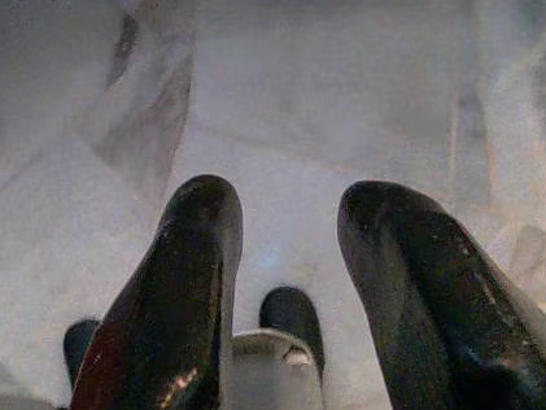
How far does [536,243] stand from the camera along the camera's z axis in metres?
0.617

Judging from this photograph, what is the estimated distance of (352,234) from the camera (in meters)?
0.097

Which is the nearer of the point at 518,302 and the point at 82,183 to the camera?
the point at 518,302

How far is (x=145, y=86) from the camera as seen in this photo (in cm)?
65.9

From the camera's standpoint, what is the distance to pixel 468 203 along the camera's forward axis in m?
0.623

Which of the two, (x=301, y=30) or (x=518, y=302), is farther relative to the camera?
(x=301, y=30)

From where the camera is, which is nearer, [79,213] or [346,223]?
[346,223]

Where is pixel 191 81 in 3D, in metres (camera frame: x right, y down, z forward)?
(-0.105, -0.159, 0.652)

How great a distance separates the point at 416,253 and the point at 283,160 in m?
0.571

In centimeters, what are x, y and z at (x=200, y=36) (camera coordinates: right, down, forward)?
(-9.4, -21.6, 65.2)

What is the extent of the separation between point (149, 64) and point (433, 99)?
14.11 inches

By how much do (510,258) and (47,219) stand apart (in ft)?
1.881

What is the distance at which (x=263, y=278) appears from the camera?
0.639 meters

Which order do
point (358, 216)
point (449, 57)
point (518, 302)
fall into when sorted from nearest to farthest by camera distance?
1. point (518, 302)
2. point (358, 216)
3. point (449, 57)

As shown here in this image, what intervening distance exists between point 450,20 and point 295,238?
1.059 feet

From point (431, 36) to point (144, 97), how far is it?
1.196ft

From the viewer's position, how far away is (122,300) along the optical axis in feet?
0.216

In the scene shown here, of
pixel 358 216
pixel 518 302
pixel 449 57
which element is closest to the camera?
pixel 518 302

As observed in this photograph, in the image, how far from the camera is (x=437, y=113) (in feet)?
2.053

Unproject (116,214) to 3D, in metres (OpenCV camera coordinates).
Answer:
(-0.203, 0.012, 0.658)

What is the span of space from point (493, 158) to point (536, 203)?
0.224 ft

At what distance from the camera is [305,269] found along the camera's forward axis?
24.98 inches

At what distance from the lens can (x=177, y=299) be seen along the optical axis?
63 millimetres
